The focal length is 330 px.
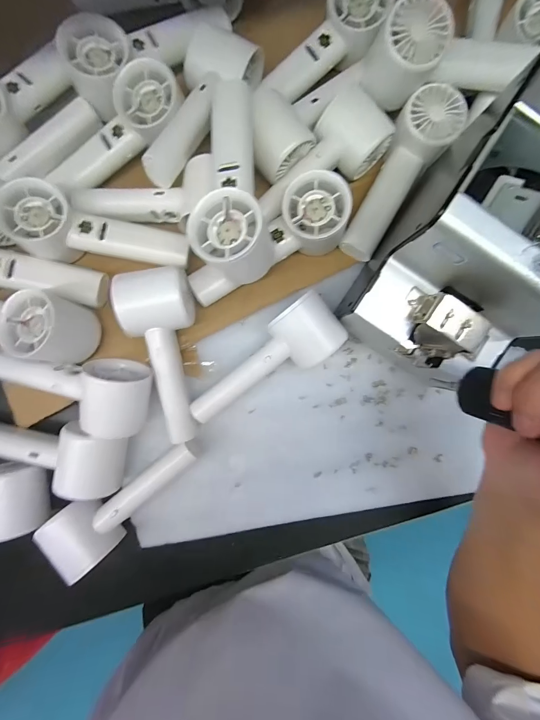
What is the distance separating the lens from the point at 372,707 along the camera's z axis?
252mm

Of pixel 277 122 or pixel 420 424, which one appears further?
pixel 420 424

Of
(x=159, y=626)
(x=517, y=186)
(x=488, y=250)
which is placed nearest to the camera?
(x=488, y=250)

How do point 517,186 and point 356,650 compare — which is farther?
point 356,650

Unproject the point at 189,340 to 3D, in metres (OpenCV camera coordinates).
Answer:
(-0.079, -0.019, 0.322)

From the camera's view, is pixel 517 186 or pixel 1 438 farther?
pixel 1 438

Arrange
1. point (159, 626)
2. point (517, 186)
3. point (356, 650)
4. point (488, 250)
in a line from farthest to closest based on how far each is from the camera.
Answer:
point (159, 626) → point (356, 650) → point (517, 186) → point (488, 250)

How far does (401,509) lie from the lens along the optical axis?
0.348 m

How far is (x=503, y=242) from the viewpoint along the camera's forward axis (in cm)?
19.9

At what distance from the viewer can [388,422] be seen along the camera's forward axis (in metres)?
0.341

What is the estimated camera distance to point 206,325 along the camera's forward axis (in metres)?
0.326

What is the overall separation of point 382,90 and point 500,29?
140 mm

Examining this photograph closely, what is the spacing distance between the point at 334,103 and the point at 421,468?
0.359 meters

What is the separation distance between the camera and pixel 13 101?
298 mm

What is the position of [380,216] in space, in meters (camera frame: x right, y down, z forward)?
(0.105, -0.136, 0.312)

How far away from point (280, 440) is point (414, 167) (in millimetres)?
291

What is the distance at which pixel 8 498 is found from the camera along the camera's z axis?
29.2 centimetres

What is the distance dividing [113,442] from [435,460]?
1.051 feet

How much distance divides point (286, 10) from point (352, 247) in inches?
10.98

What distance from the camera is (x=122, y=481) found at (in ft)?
1.053

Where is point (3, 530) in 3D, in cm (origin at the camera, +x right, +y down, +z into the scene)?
(-23.7, 15.1, 29.1)

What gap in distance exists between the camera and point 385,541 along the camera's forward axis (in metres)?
0.487

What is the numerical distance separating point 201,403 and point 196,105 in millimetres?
261
